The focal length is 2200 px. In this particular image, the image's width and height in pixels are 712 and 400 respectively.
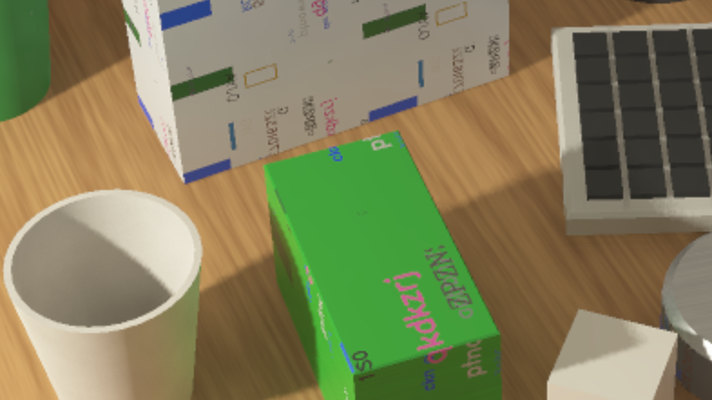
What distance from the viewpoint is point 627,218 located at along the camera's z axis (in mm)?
962

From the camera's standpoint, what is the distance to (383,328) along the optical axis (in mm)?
841

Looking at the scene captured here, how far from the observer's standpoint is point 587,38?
1.041 m

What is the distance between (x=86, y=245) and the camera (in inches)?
35.64

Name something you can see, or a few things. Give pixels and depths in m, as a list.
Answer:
- block (611, 391): 0.854 m

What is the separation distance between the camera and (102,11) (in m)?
1.102
